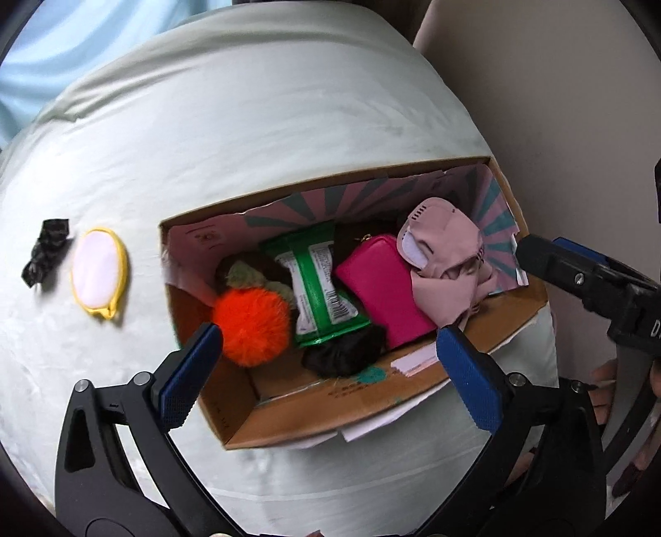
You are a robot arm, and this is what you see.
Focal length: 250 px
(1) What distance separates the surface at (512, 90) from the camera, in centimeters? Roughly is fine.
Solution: 36 centimeters
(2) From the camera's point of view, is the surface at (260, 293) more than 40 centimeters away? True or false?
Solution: False
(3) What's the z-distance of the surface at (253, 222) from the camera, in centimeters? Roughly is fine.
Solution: 19 centimeters
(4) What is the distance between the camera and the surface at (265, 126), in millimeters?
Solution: 297 millimeters
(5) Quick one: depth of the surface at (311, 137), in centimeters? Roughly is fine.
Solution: 30 centimeters
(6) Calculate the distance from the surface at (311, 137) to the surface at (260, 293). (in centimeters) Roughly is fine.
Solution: 21 centimeters
